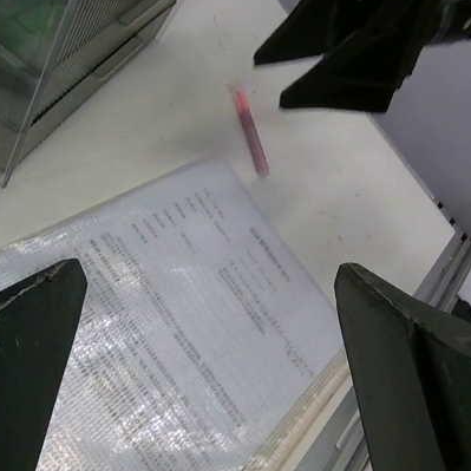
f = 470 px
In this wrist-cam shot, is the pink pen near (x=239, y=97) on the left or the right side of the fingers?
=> right
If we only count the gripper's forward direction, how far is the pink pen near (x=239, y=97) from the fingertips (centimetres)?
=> 35.0 centimetres
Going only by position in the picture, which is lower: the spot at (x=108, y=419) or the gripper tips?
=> the spot at (x=108, y=419)
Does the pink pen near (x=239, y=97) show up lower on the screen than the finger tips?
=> no
